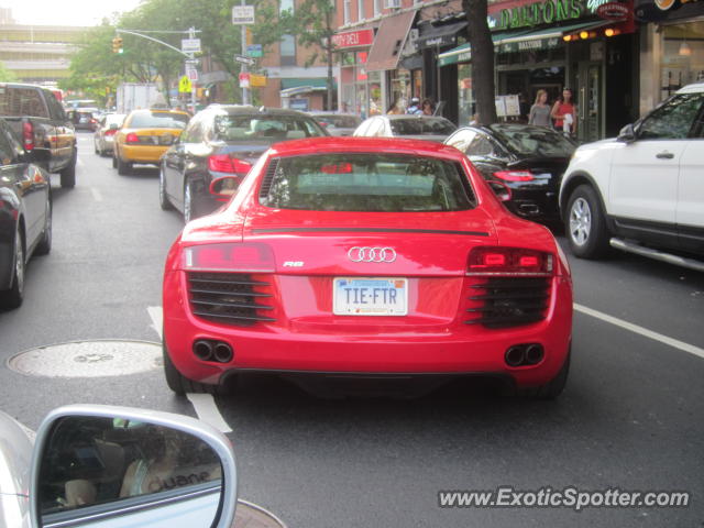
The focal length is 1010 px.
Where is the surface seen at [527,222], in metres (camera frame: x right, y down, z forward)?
(0.89, -0.21, 5.13)

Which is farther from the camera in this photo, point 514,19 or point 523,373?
point 514,19

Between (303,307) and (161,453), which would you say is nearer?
(161,453)

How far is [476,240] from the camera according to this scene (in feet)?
15.3

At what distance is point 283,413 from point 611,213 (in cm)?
599

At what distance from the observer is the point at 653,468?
4.29 m

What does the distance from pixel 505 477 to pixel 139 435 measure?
2.74 m

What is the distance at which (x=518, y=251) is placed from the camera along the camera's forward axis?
472cm

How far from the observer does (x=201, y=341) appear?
466 cm

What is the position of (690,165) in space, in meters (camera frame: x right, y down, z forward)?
(2.98, -0.87, 8.87)

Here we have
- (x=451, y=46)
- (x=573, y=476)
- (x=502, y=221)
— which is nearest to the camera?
(x=573, y=476)

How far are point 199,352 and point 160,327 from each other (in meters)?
2.62

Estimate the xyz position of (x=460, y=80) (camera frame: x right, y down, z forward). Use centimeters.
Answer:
(374, -633, 3481)

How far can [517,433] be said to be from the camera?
4777 mm

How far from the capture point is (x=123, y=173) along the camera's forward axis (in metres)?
24.3

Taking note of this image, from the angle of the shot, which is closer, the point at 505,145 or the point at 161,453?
the point at 161,453

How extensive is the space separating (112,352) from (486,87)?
14854 mm

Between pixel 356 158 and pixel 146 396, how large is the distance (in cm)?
173

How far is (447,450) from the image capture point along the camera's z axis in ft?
14.8

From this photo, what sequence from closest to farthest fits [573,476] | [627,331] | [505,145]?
[573,476]
[627,331]
[505,145]

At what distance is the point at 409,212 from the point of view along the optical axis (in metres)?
5.05

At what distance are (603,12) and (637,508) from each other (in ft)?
61.4

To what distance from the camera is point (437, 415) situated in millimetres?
5074
